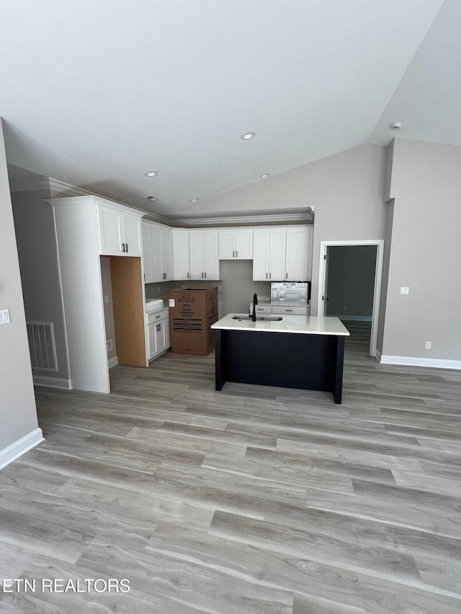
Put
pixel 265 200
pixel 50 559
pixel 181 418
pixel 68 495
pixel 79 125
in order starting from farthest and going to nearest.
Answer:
pixel 265 200 > pixel 181 418 > pixel 79 125 > pixel 68 495 > pixel 50 559

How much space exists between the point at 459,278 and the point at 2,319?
555 cm

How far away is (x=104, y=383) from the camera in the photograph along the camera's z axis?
142 inches

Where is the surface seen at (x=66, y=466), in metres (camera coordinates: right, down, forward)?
(-1.32, 1.29, 2.31)

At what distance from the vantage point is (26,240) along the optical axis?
11.6 feet

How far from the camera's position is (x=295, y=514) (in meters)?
1.85

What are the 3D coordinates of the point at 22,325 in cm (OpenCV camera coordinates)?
(-179, 16, 246)

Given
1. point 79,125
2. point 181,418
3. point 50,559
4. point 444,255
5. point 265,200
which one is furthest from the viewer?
point 265,200

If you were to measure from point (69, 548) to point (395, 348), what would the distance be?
4638 millimetres

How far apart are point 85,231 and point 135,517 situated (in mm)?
2881

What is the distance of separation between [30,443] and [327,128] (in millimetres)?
4762

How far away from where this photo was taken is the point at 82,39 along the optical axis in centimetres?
174

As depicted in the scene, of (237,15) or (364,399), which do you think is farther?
(364,399)

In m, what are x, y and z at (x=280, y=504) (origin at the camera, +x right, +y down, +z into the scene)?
(0.34, 1.33, 1.92)

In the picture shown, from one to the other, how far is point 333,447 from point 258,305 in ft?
10.7

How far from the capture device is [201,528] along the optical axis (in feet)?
5.74

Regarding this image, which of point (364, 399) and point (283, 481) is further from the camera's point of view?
point (364, 399)

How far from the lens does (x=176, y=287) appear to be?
20.8 ft

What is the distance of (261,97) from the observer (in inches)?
106

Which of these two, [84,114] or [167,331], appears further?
[167,331]

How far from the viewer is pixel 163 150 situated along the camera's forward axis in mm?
3188

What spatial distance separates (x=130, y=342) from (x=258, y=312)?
2.38 metres

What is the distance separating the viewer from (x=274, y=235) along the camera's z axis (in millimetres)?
5305
